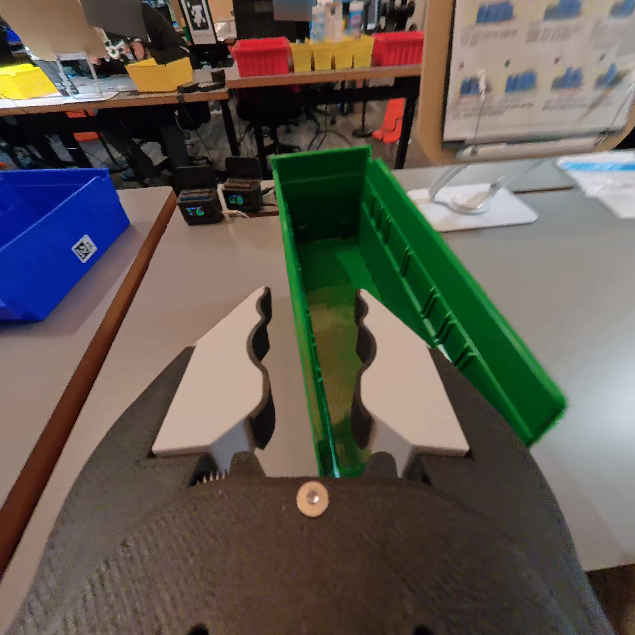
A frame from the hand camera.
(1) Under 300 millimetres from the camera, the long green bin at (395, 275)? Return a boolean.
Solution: True
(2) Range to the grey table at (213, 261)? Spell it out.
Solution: Four hundred seventy-four millimetres
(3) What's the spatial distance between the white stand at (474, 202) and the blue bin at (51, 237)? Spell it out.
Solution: Seven hundred forty millimetres
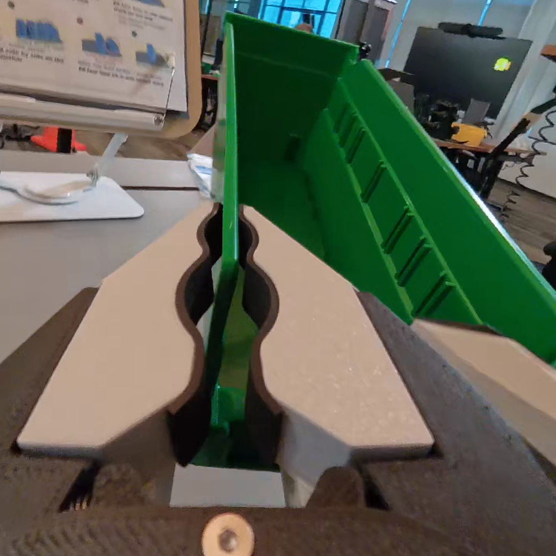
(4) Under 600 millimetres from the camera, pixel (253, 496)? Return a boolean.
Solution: True
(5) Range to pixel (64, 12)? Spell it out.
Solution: Four hundred thirty millimetres
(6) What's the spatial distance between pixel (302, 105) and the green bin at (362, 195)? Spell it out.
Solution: One hundred eighteen millimetres
